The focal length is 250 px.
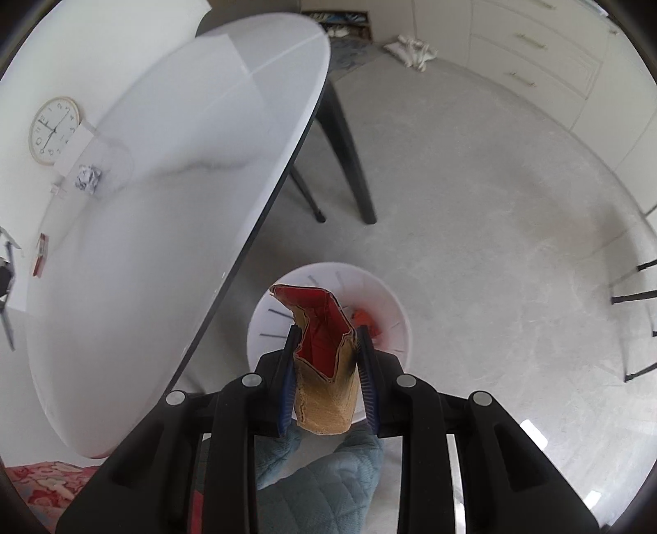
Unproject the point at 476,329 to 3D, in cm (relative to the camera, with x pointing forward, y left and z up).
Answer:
(76.5, -52.3, -20.7)

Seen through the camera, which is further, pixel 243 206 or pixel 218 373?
pixel 218 373

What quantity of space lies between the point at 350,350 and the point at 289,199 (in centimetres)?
106.2

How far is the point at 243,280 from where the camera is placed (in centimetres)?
102.9

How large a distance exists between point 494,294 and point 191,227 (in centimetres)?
94.2

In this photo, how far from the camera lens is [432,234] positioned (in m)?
0.90

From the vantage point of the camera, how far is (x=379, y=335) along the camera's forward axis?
0.52 m

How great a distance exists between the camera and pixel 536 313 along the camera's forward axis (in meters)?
0.71

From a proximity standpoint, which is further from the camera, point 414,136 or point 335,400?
point 414,136

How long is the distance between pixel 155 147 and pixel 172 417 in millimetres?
351

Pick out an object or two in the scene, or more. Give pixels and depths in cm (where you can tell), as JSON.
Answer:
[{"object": "table", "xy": [163, 205], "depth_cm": 20.9}, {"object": "white waste bin", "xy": [390, 311]}]

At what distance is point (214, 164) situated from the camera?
20.5 centimetres

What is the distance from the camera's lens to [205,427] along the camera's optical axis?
0.06m

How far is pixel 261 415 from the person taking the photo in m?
0.07

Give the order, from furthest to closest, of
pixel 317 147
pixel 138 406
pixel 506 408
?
pixel 317 147 → pixel 506 408 → pixel 138 406

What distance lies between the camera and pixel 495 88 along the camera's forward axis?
1.03 meters

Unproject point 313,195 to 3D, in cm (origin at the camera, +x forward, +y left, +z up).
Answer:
(106.5, 6.7, 32.5)

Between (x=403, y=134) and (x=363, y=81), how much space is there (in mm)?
579
